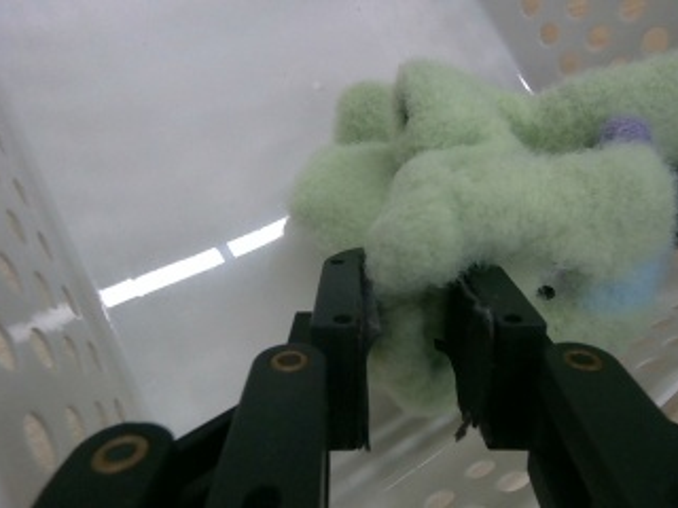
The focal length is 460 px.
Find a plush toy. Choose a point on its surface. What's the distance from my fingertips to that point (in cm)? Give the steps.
Where the fingertips would meet: pixel (410, 284), depth: about 11.4 cm
Plush toy: pixel (471, 174), depth: about 8.2 cm
Forward = object depth - fingertip depth = 8.2 - 11.4 = -3.2 cm
Right of the fingertips: about 0.8 cm
Down from the fingertips: about -2.2 cm
Distance = sqrt(forward^2 + right^2 + down^2) = sqrt((-3.2)^2 + 0.8^2 + (-2.2)^2) = 4.0 cm
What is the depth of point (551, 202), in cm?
8.1
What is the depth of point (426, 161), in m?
0.085
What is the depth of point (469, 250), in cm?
8.2
